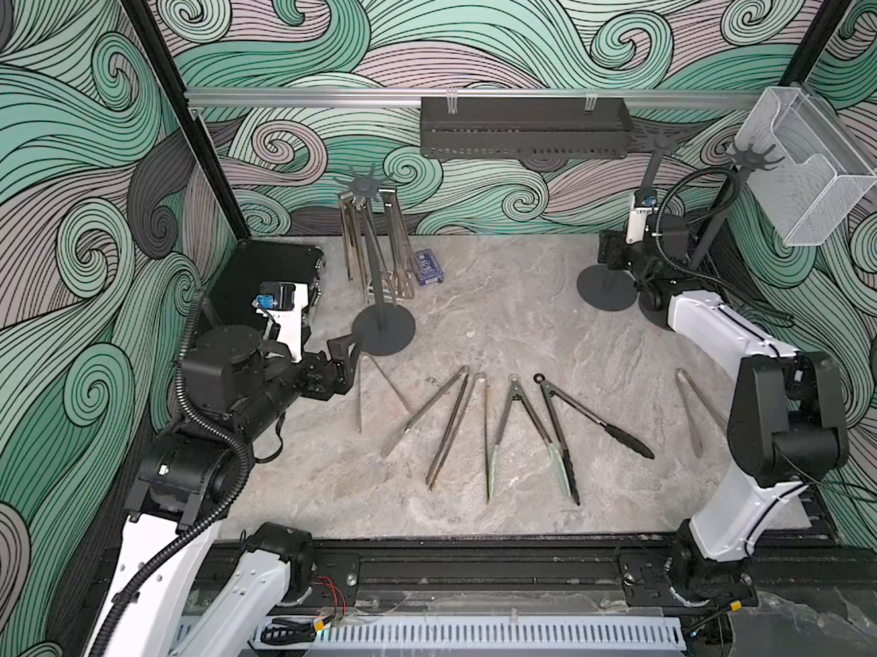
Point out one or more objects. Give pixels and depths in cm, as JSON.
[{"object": "aluminium rail", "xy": [640, 96], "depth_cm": 96.5}, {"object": "green tipped tongs", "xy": [515, 395], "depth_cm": 94.9}, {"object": "black tipped tongs", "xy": [553, 394], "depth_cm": 95.2}, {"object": "blue card box", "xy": [428, 271], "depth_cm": 114.4}]
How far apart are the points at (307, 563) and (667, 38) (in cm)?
105.7
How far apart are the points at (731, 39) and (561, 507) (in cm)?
90.0
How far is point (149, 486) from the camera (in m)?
0.419
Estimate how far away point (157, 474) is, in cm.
42.0
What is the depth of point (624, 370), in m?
0.994
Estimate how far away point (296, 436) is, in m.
0.906
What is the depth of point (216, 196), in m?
1.143
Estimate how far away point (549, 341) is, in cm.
104.0
